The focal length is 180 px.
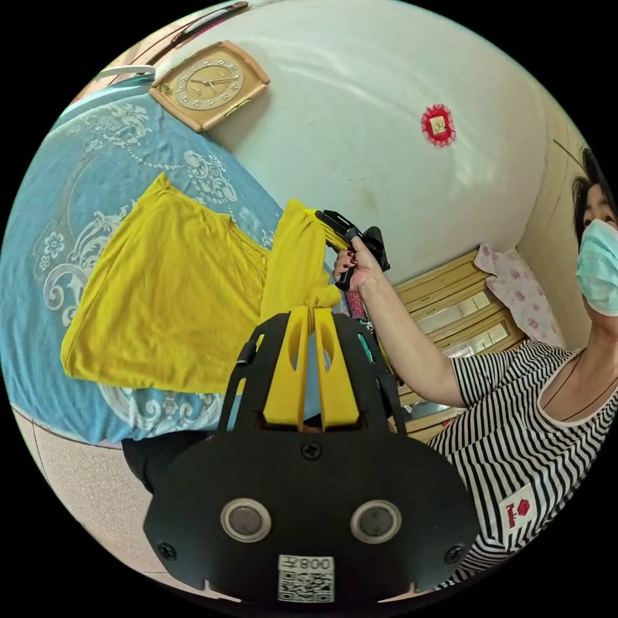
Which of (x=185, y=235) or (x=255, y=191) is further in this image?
(x=255, y=191)

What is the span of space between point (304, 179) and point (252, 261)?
0.81m

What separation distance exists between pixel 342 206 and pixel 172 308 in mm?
1312

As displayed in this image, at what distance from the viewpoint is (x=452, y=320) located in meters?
1.78

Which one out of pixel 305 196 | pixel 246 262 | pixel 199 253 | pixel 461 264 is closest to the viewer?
pixel 199 253

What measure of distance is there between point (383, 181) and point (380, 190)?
7.3cm

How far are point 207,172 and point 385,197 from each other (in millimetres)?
1228

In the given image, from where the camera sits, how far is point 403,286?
2.20m

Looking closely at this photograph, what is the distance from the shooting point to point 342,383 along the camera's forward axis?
74 mm

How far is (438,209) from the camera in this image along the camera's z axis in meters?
1.26

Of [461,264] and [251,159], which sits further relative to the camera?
[461,264]

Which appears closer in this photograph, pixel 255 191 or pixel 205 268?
pixel 205 268

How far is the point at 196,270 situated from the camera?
0.34 meters

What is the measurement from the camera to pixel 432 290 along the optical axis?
198.9 cm

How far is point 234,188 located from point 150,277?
0.64 m

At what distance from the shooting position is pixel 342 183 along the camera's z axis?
1.03m

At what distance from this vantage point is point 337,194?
110.0 centimetres

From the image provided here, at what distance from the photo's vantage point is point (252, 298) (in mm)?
472

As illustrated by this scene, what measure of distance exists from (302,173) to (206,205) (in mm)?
758

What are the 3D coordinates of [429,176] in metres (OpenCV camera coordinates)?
(0.934, -1.074, 0.982)

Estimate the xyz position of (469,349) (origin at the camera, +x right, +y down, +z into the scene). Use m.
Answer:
(1.848, 0.417, 1.588)

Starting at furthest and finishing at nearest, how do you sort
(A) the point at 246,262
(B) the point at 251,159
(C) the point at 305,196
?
(C) the point at 305,196 > (B) the point at 251,159 > (A) the point at 246,262

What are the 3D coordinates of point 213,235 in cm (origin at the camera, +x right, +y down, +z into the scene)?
(-26.3, -21.1, 42.1)
